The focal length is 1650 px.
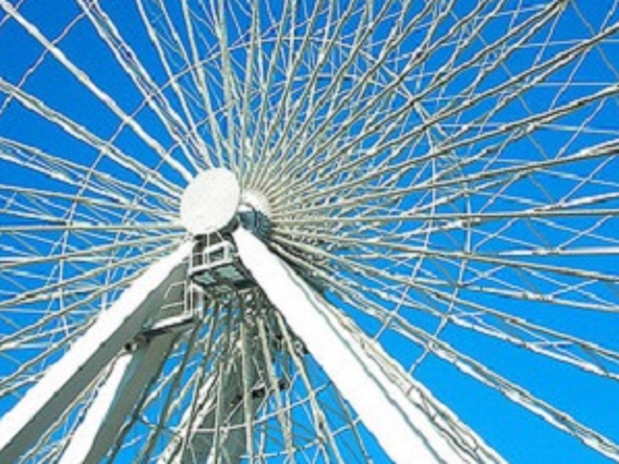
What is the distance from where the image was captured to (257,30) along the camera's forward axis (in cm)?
2020

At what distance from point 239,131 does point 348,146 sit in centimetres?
141

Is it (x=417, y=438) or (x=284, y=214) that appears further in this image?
(x=284, y=214)

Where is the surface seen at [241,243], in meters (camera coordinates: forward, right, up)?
(18.68, -0.77, -0.13)

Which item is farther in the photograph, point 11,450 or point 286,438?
point 286,438

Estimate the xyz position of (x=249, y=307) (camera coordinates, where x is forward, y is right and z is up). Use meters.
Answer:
(19.52, -0.71, -0.89)

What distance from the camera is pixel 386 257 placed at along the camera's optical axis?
19175mm

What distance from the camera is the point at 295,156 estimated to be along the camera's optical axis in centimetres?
1979

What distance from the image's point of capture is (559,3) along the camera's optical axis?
1831 centimetres

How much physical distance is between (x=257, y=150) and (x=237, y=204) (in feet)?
3.86

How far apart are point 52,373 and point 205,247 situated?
8.62ft

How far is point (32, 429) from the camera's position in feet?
53.9

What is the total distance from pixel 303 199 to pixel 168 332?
232 centimetres

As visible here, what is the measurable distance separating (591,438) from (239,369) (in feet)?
15.9

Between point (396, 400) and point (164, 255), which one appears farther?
point (164, 255)

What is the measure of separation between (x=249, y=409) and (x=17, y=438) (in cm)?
365

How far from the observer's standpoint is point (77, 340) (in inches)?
711

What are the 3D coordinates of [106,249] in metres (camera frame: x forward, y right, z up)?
(19.71, -2.41, -0.21)

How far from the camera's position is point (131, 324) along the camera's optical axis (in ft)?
58.6

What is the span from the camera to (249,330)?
1966 cm

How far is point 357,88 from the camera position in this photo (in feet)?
64.4
